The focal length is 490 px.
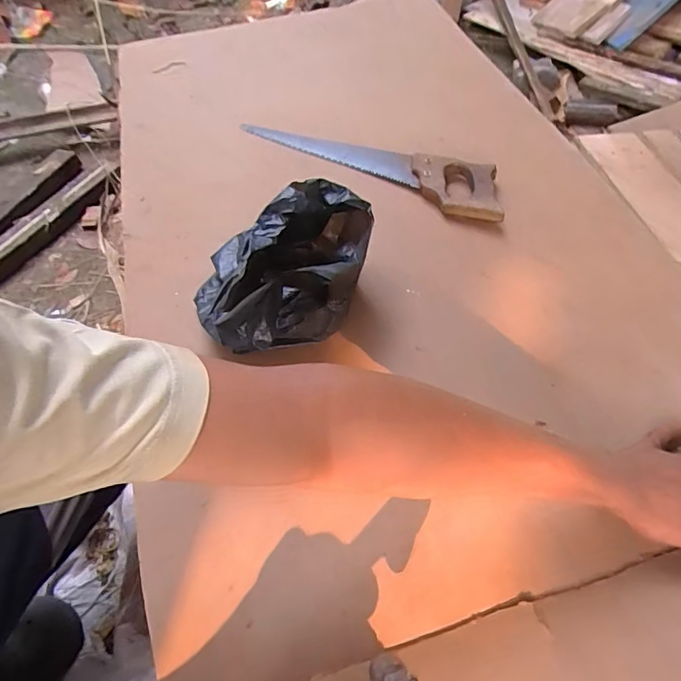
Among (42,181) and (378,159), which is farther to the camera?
(42,181)

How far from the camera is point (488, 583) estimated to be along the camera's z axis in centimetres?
39.6

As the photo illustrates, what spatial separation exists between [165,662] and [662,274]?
62.8cm

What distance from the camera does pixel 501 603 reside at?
38.6cm

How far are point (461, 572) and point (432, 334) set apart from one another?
247 mm

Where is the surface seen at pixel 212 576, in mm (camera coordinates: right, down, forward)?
(-104, 192, 396)

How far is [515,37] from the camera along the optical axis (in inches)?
55.92

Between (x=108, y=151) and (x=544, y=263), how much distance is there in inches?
44.52

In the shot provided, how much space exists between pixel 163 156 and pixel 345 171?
0.282 m

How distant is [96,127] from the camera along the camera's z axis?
126.1 cm

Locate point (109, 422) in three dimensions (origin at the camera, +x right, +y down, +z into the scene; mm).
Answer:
(-106, 38, 224)

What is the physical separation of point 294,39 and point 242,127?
0.634ft

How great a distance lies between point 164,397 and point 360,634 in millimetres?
266

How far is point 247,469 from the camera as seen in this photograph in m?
0.263

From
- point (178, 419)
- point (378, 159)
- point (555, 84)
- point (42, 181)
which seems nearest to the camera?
point (178, 419)

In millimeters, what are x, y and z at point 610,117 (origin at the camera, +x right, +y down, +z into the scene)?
(700, -576, 1261)

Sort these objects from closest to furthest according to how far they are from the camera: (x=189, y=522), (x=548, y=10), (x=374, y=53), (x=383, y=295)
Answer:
(x=189, y=522), (x=383, y=295), (x=374, y=53), (x=548, y=10)

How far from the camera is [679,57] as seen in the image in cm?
129.3

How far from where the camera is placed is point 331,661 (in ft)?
1.217

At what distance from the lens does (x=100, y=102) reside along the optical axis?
48.27 inches

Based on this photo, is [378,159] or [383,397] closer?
[383,397]

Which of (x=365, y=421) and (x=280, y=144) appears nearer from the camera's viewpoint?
(x=365, y=421)

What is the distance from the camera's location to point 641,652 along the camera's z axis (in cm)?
33.9
